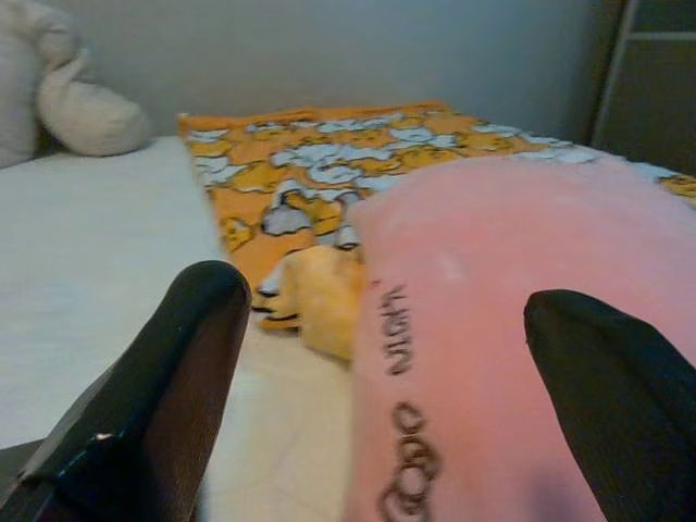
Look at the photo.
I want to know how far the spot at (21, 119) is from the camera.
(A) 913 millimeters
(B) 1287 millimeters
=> (A)
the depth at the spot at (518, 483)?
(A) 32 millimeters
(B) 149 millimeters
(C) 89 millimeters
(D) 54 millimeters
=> (B)
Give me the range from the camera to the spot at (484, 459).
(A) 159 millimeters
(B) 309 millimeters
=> (A)
